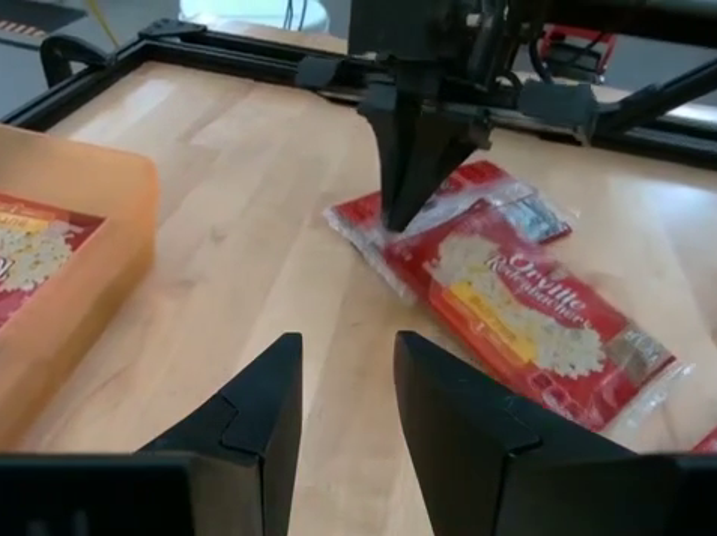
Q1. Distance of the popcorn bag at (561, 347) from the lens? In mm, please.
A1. 277 mm.

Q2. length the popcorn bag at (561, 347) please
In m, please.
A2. 0.153 m.

